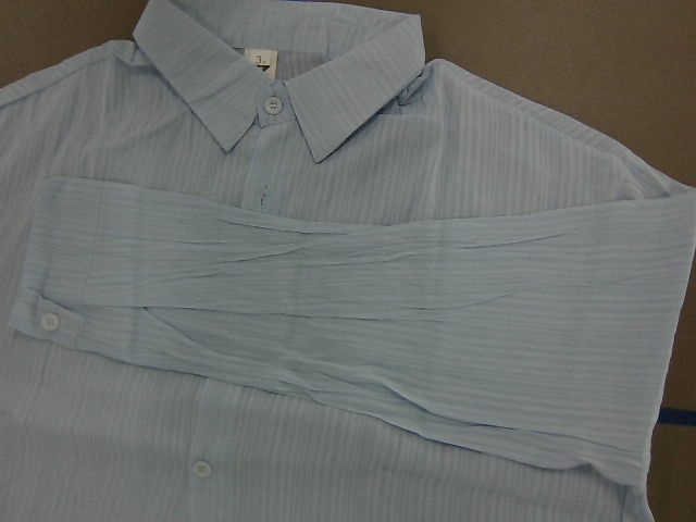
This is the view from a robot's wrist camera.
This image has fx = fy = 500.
how far away is point column 3, row 456 from the camera in this shot
In inches, please. Answer: 13.6
Of point column 611, row 384 and point column 61, row 147, which sits deeper in the scene? Answer: point column 61, row 147
Can you tell how far point column 94, row 274 is from the camera, in inches? Answer: 14.1
Give the depth of point column 400, row 489 relative to the camera. In inches, please. Answer: 12.6
Can you measure point column 623, row 337 to point column 635, row 19, in inches? Answer: 8.8
How far does point column 623, row 337 lie from the point of view of this shot, in inches? Answer: 12.4
Need depth of point column 635, row 19 from the camera. In inches, please. Answer: 13.9
